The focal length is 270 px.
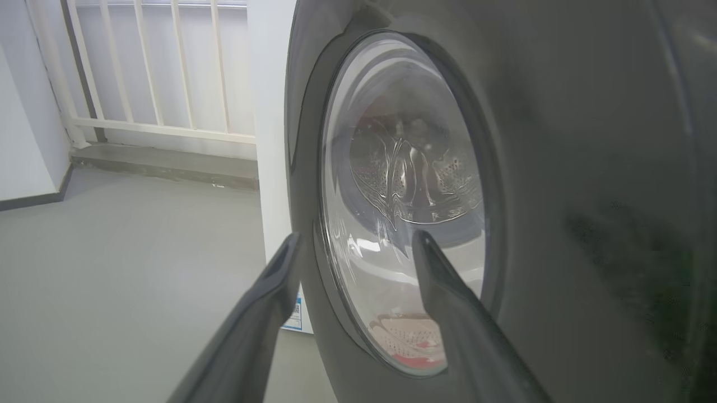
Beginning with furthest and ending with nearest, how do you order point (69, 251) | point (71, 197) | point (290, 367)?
point (71, 197)
point (69, 251)
point (290, 367)

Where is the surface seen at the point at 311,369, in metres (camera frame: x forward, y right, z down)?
(0.625, -0.115, 0.353)

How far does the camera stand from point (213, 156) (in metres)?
1.482

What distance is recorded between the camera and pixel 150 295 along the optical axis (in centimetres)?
77.4

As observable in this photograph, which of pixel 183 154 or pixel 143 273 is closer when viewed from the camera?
pixel 143 273

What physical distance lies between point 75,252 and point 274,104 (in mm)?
1027

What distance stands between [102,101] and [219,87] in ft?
2.200

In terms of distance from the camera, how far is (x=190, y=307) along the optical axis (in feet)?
2.466

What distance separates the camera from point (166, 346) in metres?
0.638

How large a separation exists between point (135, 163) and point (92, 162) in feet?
0.979

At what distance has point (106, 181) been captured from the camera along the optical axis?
142.2 cm

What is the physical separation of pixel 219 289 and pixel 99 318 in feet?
0.971

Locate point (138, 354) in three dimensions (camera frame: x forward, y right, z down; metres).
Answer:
(0.612, -0.523, 0.322)

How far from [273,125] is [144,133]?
4.860 feet

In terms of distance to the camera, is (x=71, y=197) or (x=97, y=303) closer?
(x=97, y=303)

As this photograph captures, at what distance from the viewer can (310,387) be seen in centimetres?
58.6

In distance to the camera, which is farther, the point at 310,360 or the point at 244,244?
the point at 244,244

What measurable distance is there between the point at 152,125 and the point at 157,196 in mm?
400

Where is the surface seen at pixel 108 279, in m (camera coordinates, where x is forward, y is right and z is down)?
(0.813, -0.787, 0.194)

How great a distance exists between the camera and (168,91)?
4.244 feet

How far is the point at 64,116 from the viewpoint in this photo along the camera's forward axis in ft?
4.160

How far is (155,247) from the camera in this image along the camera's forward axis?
3.188 feet

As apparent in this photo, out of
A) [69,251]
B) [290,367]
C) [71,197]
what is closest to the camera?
[290,367]
